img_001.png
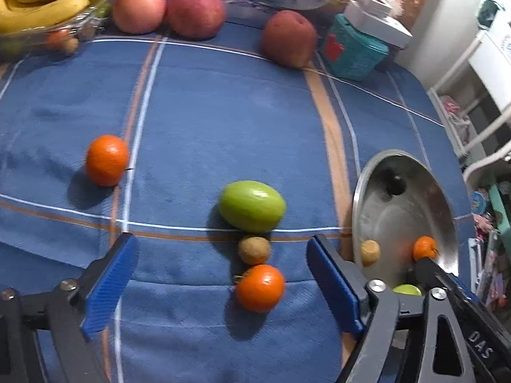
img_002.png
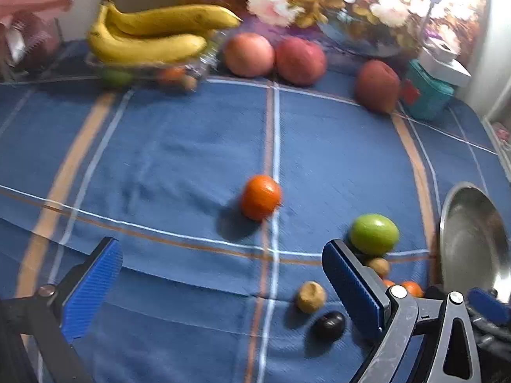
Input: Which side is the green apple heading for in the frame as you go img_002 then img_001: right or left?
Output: left
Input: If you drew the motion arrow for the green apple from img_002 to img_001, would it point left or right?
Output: left
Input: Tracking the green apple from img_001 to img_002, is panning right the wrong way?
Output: no
